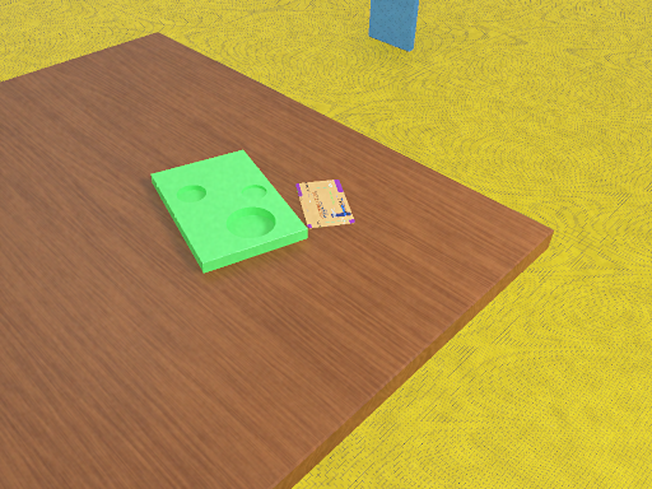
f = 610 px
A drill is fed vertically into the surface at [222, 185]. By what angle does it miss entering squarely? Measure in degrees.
0
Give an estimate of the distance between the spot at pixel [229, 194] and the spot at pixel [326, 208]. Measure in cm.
11.2
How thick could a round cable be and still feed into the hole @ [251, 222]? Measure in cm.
5.4
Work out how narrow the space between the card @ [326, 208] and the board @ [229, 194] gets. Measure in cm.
0.9
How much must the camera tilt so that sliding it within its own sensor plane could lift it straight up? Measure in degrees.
41
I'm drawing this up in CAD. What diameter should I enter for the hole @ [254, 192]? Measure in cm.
2.9
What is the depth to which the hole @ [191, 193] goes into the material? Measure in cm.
0.7
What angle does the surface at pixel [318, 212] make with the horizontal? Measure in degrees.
0
